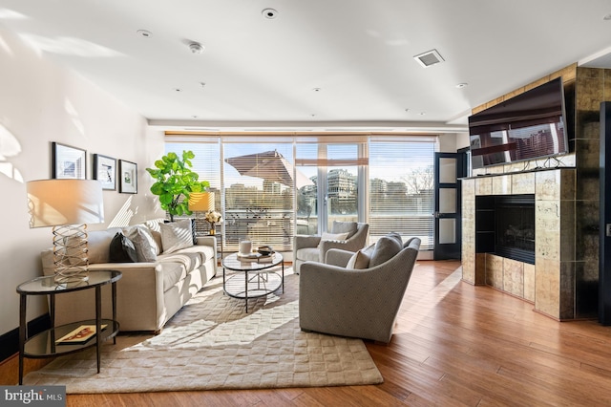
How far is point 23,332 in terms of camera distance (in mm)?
1804

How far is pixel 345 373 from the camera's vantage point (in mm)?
1923

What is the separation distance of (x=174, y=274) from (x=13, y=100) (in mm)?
2010

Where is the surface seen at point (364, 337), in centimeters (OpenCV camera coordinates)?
(50, 114, 235)

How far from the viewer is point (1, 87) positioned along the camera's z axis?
221cm

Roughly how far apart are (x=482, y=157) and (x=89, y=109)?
5055 millimetres

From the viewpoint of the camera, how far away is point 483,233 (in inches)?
157

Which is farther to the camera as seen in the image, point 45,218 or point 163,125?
point 163,125

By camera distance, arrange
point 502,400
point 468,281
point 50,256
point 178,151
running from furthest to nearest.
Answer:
point 178,151, point 468,281, point 50,256, point 502,400

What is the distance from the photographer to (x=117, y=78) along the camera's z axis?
3.09 metres

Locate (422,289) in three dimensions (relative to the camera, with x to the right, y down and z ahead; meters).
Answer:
(1.60, 1.17, 3.79)

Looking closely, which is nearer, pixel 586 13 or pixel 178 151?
pixel 586 13

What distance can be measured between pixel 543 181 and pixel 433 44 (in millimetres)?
1897

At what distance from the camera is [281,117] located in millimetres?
4543

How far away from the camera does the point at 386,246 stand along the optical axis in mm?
2340

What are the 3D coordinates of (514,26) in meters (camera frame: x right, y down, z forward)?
(1.64, -1.39, 2.18)

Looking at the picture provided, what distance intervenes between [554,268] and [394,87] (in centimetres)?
262

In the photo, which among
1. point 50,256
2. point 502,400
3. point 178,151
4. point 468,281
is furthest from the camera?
point 178,151

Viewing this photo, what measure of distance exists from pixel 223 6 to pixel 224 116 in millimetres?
2648

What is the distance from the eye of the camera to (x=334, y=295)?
7.73 ft

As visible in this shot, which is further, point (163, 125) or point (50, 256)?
point (163, 125)

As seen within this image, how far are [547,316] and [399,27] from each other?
3.22 m

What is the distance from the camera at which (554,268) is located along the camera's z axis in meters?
2.87
